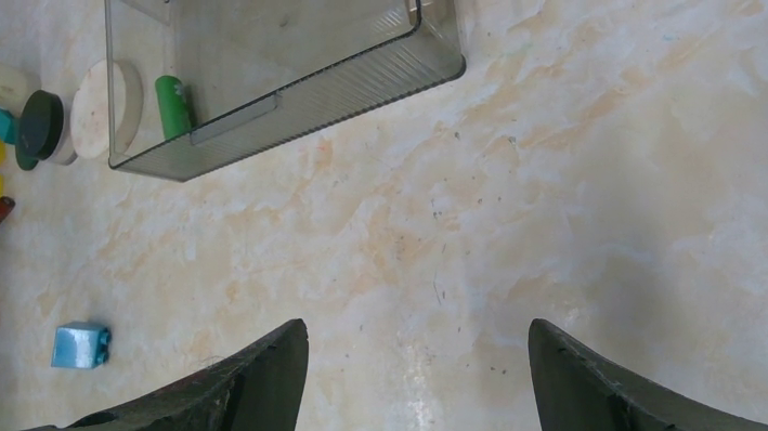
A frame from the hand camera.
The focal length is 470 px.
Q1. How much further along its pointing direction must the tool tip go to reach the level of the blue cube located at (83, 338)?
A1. 10.9 centimeters

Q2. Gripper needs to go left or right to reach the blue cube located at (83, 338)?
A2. Left

